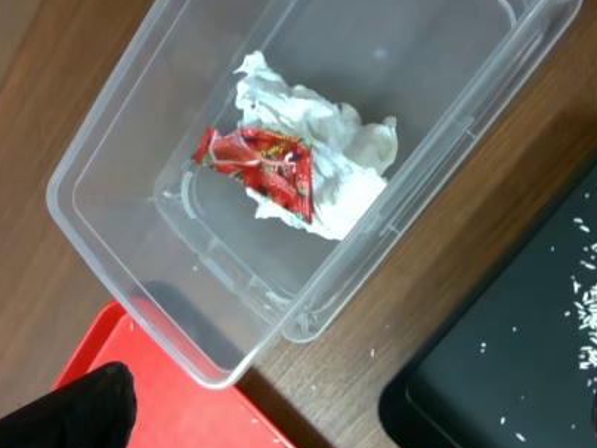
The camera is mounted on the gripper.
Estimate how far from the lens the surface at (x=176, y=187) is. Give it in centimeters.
41.4 cm
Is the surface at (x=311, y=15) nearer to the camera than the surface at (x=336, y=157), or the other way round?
the surface at (x=336, y=157)
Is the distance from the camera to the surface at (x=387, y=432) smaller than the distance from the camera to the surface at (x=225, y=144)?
yes
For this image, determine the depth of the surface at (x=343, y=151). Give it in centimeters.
31.1 cm
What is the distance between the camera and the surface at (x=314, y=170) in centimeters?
31.3 cm
